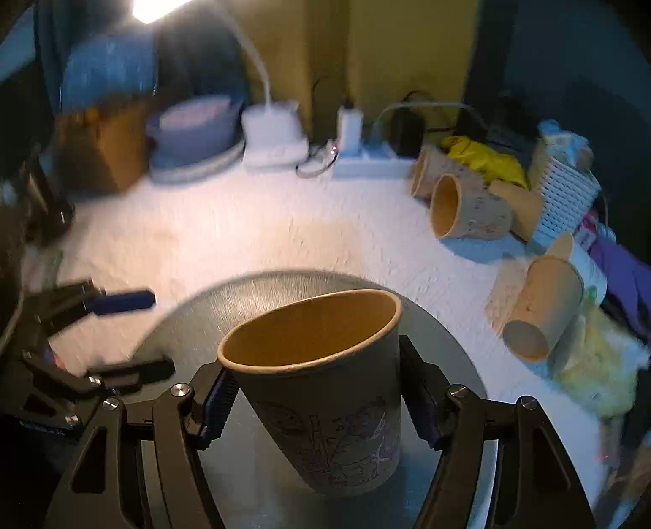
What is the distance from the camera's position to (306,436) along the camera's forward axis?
0.076 m

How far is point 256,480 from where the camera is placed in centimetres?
12.7

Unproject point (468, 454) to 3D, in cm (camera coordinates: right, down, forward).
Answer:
(3.7, 4.8, 4.6)

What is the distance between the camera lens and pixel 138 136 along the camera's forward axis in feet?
1.026

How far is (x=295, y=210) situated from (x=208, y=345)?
18.2 centimetres

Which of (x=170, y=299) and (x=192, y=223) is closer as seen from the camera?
(x=170, y=299)

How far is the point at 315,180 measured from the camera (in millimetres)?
344

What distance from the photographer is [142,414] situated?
0.198 feet

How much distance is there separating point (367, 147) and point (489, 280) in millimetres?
247

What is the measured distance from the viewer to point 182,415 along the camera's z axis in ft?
0.203

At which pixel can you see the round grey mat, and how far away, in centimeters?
(186, 327), 20.1 centimeters

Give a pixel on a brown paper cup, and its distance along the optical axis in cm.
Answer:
(330, 399), 7.1 cm

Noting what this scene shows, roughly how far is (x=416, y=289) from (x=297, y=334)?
0.147 m

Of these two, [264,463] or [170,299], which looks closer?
[264,463]

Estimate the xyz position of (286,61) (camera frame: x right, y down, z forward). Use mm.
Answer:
(-54, -291, 284)

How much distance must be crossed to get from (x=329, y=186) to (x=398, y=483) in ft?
1.088

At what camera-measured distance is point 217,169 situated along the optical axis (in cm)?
35.9

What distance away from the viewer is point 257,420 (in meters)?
0.156

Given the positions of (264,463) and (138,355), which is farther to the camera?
(138,355)
